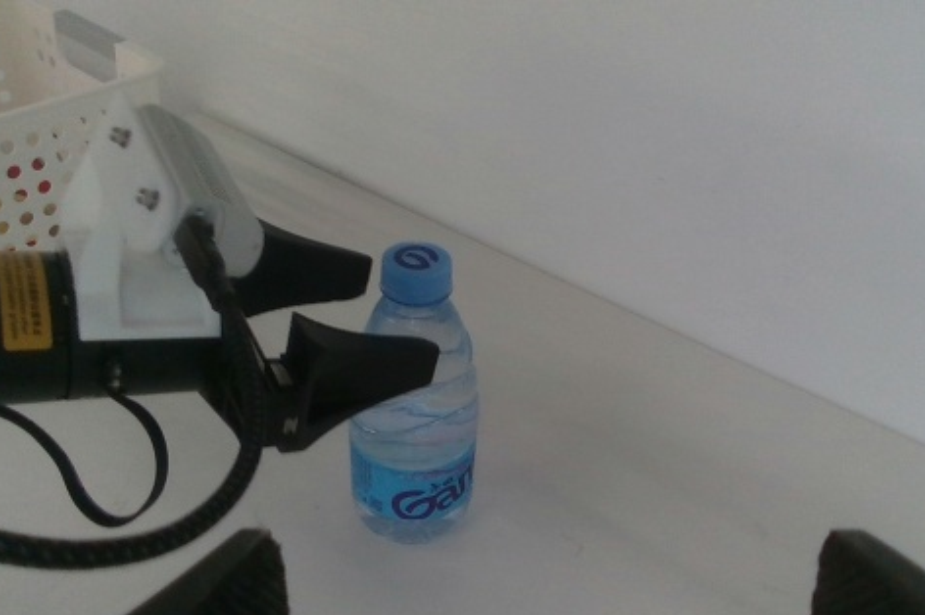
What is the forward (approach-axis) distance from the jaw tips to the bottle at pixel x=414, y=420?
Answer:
11.0 inches
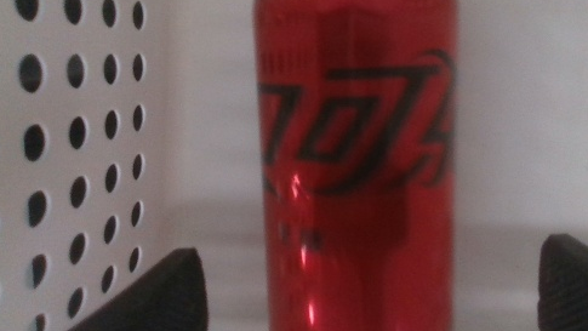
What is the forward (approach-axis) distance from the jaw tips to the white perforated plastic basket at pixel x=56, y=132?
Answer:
1.0 inches
